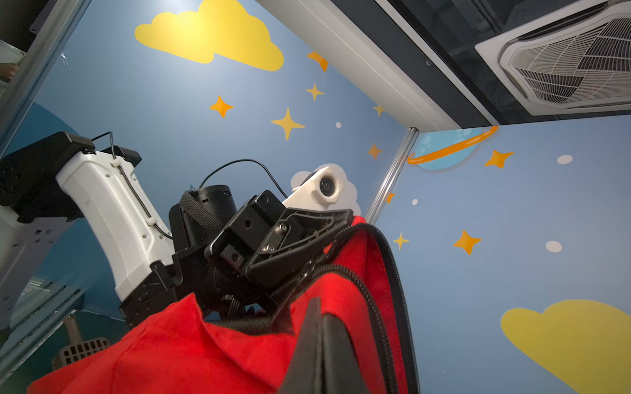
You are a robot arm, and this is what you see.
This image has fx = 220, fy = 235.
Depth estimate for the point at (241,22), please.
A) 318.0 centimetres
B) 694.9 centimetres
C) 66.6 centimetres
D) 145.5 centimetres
C
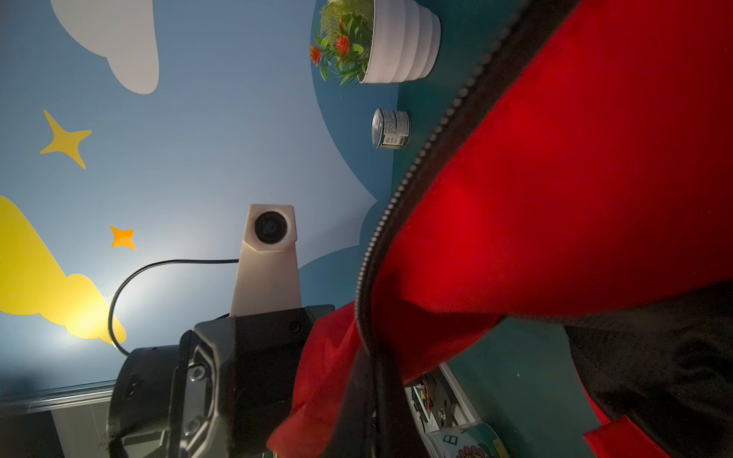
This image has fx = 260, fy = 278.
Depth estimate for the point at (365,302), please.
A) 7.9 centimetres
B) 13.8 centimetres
A
